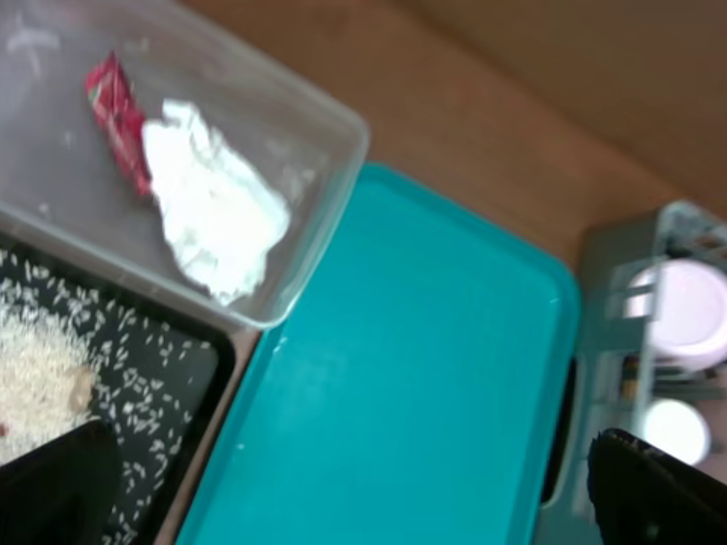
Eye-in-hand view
**Question:** how far the teal tray seen at (383, 445) from gripper fingers
**Answer:** around 14.6 inches

**Question:** to point at the red wrapper seen at (118, 115) how must the gripper move in left right and up down
**Answer:** left by 7.4 inches; up by 0.6 inches

**Question:** would 8 inches of forward travel leave the gripper short of the red wrapper seen at (118, 115)
Answer yes or no.
**Answer:** yes

